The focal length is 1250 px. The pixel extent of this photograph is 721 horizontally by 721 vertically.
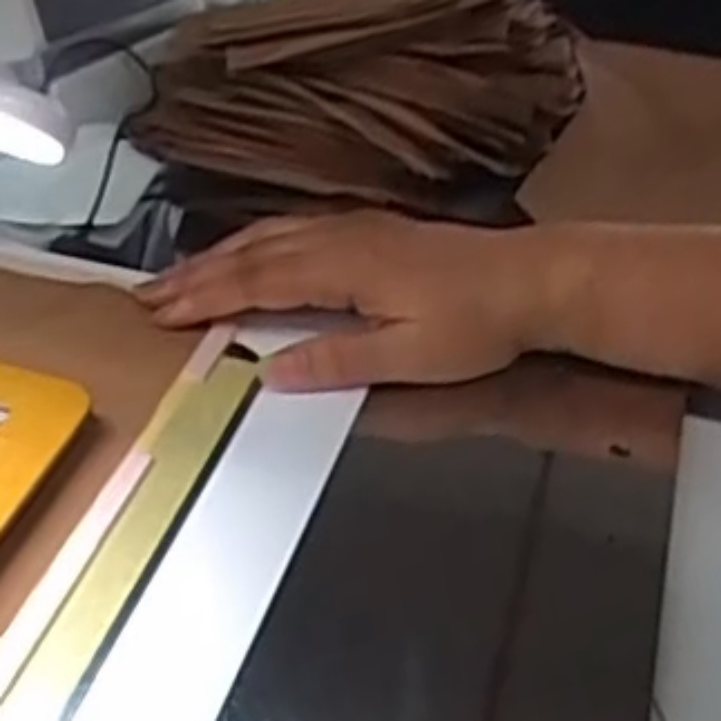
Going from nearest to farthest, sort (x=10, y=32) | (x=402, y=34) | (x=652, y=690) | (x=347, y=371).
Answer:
(x=652, y=690) → (x=347, y=371) → (x=402, y=34) → (x=10, y=32)

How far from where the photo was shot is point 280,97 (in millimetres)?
652

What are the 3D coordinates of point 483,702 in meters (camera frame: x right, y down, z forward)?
(0.037, 0.102, 0.372)

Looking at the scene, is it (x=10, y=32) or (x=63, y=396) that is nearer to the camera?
(x=63, y=396)

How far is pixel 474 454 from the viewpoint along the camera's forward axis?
1.609 feet

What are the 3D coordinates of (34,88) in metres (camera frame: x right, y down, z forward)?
(-0.177, -0.147, 0.684)

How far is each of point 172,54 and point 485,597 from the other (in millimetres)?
388

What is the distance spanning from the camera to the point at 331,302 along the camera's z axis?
0.52 meters

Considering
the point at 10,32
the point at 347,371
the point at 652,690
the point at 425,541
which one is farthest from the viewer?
the point at 10,32

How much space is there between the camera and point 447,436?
0.52 meters

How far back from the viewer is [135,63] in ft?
2.38

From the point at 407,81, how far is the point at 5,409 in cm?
30.0

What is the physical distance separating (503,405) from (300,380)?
0.281 ft

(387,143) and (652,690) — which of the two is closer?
(652,690)

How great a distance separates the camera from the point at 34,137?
0.33m

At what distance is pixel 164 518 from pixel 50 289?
0.17m

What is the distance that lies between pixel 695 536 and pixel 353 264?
0.556ft

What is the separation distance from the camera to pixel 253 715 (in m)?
0.36

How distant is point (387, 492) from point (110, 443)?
104 millimetres

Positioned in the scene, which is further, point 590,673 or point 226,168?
point 226,168

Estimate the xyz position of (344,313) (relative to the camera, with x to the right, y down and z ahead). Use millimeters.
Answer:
(-7, -19, 521)

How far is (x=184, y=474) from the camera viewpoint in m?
0.45

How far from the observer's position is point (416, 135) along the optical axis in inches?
25.35
